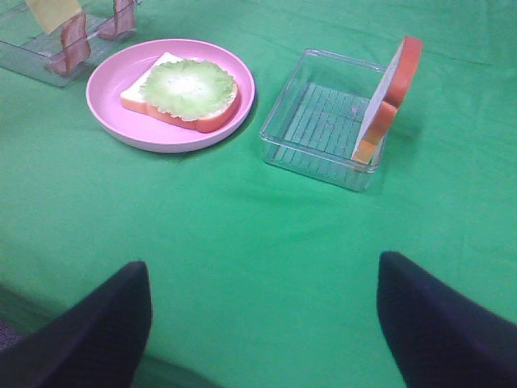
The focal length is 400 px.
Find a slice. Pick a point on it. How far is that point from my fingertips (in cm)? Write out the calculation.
Where the fingertips would meet: at (259, 284), depth ≈ 12.0 cm
Slice: at (189, 107), depth ≈ 48.7 cm
Ahead = object depth − fingertip depth = 48.7 − 12.0 = 36.7 cm
Right of the fingertips ≈ -8.3 cm
Down from the fingertips ≈ -11.8 cm
Distance = √(ahead² + right² + down²) = √(36.7² + (-8.3)² + (-11.8)²) = 39.4 cm
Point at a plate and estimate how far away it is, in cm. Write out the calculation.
Position in the image: (140, 131)
Opposite edges: (86, 95), (254, 95)
Size in the image = 254 − 86 = 168 px
Real size ≈ 20.2 cm
Distance = focal length × real size / size in the image = 400 × 20.2 / 168 = 48.1 cm
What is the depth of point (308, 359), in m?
0.332
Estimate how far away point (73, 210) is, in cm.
41.3
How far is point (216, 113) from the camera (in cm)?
48.6
